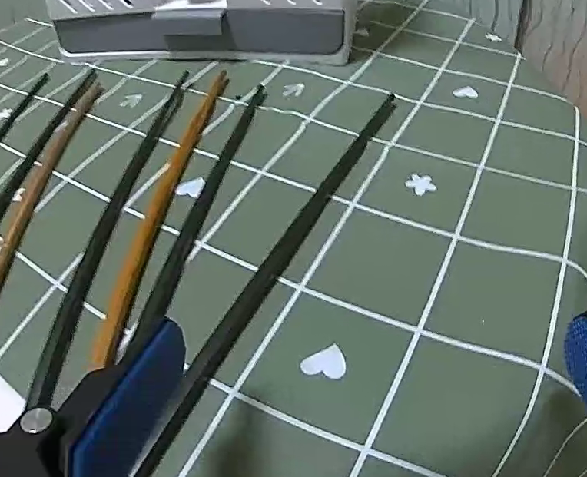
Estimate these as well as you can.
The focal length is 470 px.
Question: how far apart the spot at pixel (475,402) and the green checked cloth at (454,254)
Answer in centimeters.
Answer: 6.5

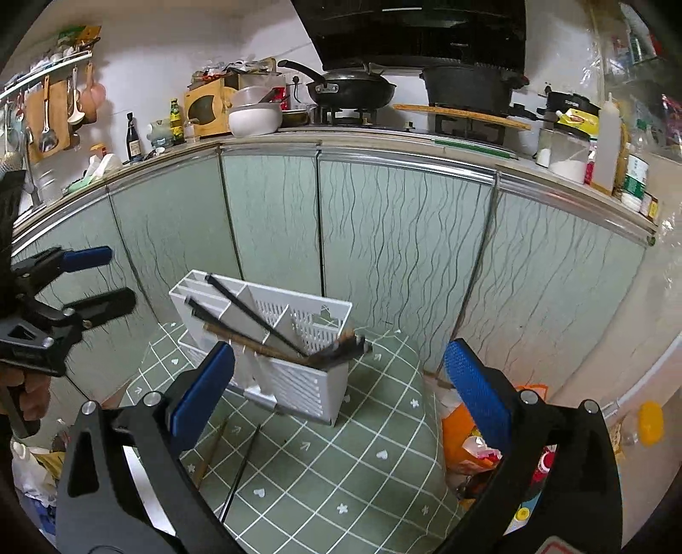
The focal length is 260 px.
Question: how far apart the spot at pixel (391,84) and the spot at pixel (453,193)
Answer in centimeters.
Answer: 52.2

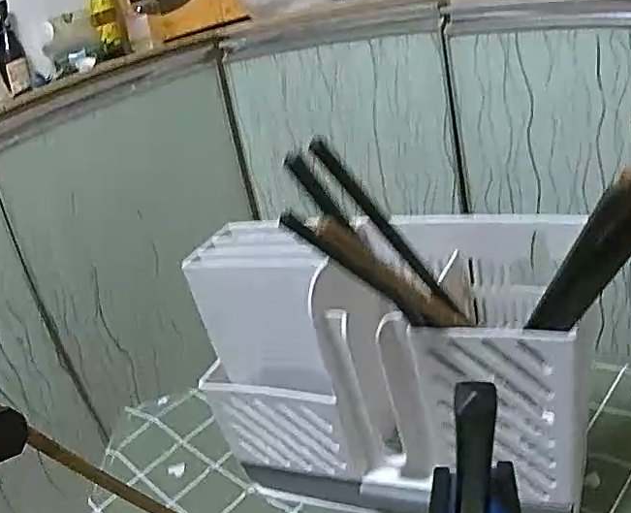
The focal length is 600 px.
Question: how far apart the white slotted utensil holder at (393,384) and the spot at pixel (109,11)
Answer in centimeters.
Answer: 138.3

